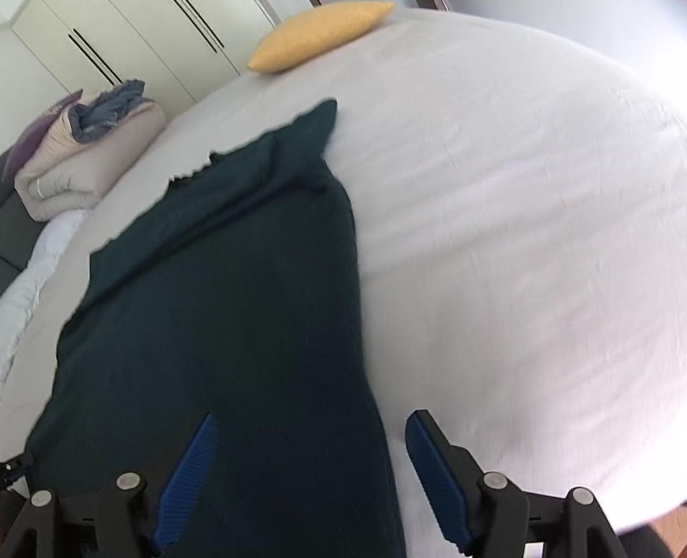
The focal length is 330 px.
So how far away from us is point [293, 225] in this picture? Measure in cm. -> 23.8
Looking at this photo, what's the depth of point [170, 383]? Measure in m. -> 0.196
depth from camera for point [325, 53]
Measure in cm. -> 73.3
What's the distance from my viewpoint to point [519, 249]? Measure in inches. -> 5.8
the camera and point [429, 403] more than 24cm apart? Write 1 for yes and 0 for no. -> 0
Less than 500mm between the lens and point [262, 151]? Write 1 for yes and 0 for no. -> 1
